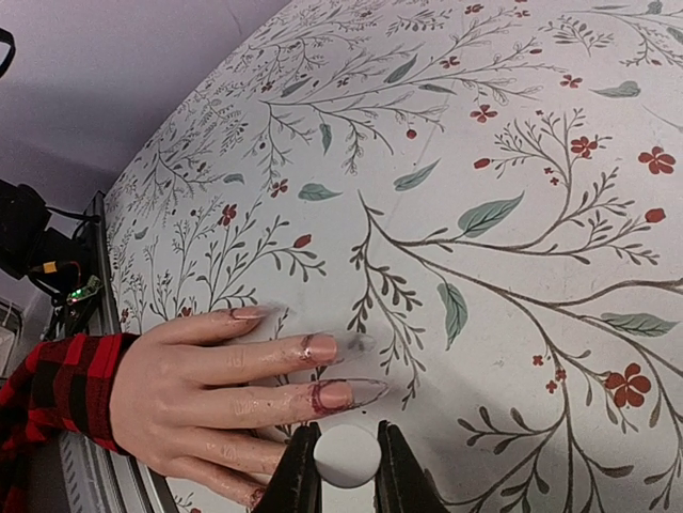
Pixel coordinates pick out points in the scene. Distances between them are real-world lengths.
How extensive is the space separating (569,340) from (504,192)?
0.228 feet

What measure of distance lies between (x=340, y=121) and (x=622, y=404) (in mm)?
221

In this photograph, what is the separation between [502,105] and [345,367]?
153 mm

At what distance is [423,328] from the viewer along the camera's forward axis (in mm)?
137

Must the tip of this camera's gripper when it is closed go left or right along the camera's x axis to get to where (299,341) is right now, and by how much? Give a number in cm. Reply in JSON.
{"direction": "left", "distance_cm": 1.8}

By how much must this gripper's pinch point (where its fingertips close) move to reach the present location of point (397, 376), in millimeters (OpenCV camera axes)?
(19, -6, 39)

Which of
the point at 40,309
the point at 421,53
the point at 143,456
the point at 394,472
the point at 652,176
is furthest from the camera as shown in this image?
the point at 40,309

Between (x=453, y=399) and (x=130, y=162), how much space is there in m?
0.55

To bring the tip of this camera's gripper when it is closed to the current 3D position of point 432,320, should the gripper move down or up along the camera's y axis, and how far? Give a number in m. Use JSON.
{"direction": "up", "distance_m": 0.027}

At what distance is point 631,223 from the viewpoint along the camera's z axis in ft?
0.36

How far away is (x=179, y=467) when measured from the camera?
0.14m

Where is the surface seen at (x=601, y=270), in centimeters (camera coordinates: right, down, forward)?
(9.4, 0.6, 11.0)

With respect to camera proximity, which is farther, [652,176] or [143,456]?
[143,456]

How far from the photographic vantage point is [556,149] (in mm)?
142

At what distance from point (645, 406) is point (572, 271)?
56 mm

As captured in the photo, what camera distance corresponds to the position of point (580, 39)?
16.4 cm

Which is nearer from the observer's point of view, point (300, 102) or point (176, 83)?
point (300, 102)

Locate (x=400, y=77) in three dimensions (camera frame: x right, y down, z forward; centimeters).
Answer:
(3.9, -12.1, 22.7)

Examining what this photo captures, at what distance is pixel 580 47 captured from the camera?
16.1 centimetres

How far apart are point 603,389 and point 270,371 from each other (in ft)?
0.41

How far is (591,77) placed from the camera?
148 mm

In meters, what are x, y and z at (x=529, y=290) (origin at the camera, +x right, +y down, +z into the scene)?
(0.069, 0.013, 0.122)

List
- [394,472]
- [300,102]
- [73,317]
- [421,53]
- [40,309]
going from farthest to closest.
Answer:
[40,309]
[73,317]
[300,102]
[421,53]
[394,472]

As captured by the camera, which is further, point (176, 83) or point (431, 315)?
point (176, 83)

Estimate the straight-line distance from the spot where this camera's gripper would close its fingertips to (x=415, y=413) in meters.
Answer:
0.04

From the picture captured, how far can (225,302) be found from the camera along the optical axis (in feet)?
0.66

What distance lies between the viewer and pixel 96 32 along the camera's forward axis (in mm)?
397
